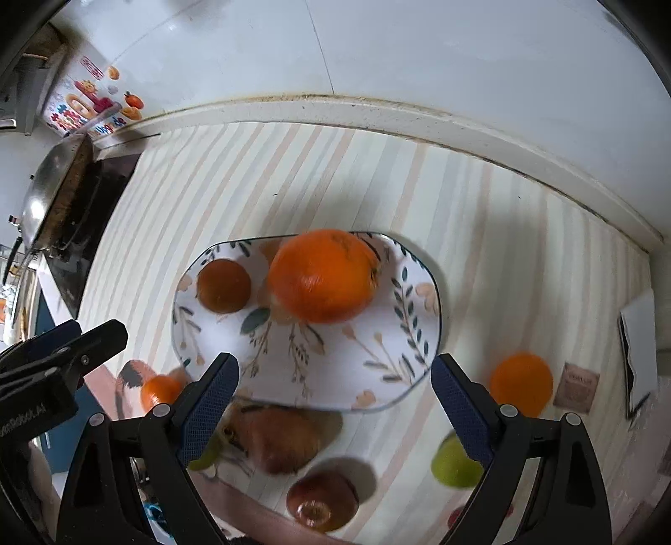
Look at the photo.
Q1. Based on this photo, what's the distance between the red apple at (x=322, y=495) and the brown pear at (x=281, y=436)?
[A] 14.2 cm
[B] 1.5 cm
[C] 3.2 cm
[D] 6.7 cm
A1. [D] 6.7 cm

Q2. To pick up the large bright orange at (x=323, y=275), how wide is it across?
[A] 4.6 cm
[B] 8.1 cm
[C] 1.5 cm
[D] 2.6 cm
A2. [B] 8.1 cm

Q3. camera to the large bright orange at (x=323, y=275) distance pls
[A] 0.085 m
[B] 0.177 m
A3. [B] 0.177 m

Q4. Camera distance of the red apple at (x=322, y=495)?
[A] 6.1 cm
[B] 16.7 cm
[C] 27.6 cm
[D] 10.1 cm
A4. [B] 16.7 cm

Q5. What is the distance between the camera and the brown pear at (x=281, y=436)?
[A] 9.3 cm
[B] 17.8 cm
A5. [B] 17.8 cm

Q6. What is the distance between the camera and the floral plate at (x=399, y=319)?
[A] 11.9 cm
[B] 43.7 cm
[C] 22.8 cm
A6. [C] 22.8 cm

